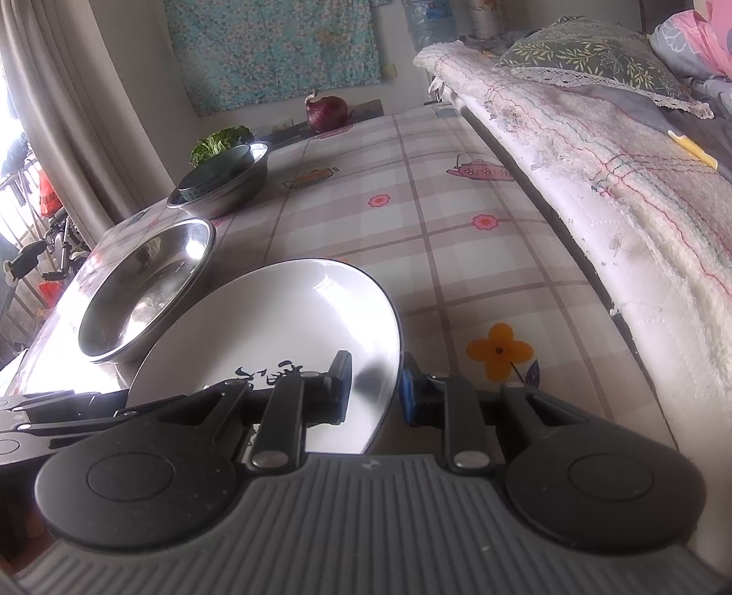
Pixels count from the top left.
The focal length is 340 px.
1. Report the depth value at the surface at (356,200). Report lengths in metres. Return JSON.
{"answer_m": 0.333}
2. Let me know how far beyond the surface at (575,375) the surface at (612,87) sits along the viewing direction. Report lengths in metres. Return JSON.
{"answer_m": 0.149}
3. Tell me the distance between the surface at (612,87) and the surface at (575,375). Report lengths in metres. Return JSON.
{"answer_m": 0.382}
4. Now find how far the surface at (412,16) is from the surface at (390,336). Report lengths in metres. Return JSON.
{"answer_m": 1.950}
